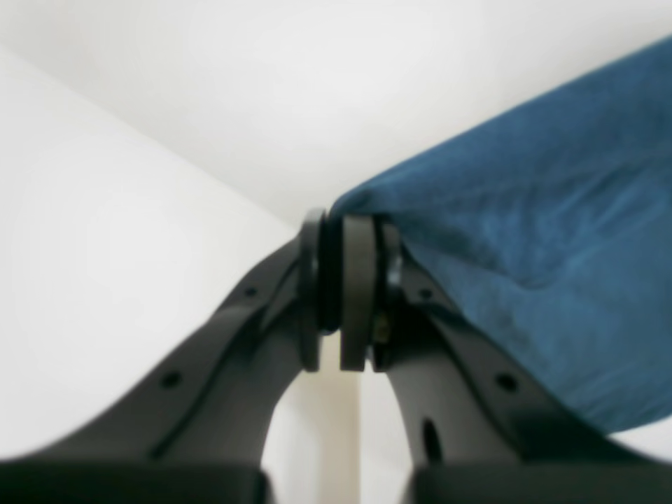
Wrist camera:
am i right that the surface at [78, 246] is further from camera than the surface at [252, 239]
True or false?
false

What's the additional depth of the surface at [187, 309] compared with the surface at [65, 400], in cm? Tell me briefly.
That's about 11.7 cm.

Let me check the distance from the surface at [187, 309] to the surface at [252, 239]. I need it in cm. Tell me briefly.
About 17.0 cm apart.

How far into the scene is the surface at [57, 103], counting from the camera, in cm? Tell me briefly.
Roughly 55.5 cm from the viewpoint.

